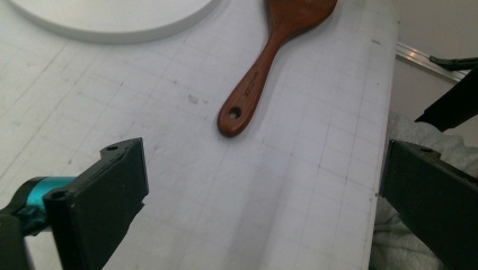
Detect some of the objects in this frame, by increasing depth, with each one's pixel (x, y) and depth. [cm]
- white round plate: [94, 20], 19.4 cm
- brown wooden spatula: [289, 19], 22.2 cm
- gray cloth: [395, 246], 27.2 cm

